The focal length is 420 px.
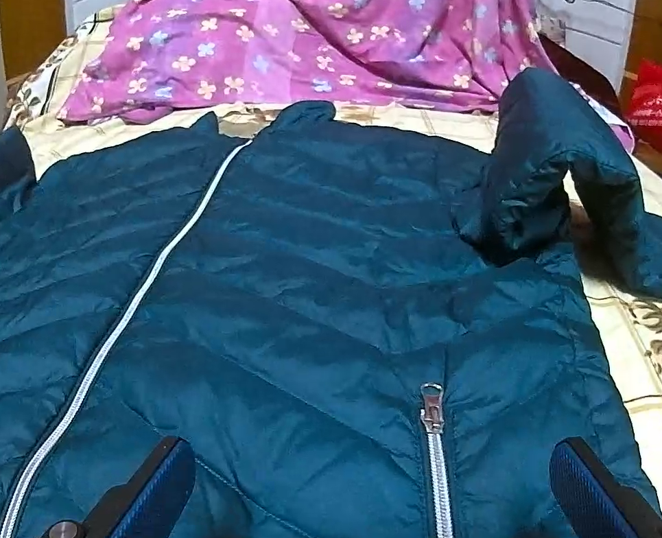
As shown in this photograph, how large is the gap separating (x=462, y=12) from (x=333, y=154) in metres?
0.753

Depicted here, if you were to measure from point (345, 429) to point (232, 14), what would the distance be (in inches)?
36.01

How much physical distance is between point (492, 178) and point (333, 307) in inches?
5.92

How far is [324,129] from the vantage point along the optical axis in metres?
0.469

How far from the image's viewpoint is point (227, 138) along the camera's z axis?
0.480m

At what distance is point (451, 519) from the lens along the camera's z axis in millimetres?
133

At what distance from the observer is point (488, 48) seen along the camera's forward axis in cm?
86.8

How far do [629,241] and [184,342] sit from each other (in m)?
0.295

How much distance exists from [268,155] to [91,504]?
1.177ft

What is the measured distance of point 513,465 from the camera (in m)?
0.147

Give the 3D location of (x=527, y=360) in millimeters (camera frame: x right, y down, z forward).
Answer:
(97, 44, 191)

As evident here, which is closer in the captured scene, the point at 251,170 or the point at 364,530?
the point at 364,530

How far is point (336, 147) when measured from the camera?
427 mm

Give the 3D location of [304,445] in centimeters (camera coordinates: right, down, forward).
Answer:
(-1.2, 7.0, 16.0)

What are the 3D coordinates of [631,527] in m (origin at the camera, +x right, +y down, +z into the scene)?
(0.058, 0.049, 0.055)

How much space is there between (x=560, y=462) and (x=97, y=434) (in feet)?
0.599

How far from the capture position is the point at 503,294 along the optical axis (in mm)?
237

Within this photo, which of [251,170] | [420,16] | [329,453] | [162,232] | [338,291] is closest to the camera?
[329,453]

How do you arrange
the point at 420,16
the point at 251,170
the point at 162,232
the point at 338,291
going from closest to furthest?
1. the point at 338,291
2. the point at 162,232
3. the point at 251,170
4. the point at 420,16

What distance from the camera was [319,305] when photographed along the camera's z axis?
0.231 m

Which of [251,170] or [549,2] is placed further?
[549,2]

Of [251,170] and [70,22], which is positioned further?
[70,22]

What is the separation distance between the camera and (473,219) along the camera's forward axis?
325 mm
